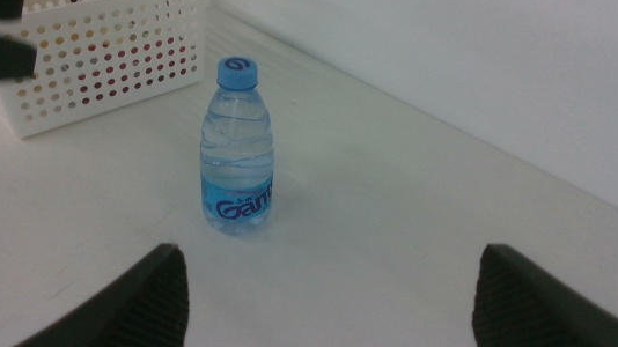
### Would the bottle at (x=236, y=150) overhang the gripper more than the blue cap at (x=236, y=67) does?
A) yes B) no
A) yes

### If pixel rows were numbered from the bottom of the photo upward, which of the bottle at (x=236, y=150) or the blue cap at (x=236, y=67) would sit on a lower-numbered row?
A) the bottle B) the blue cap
A) the bottle

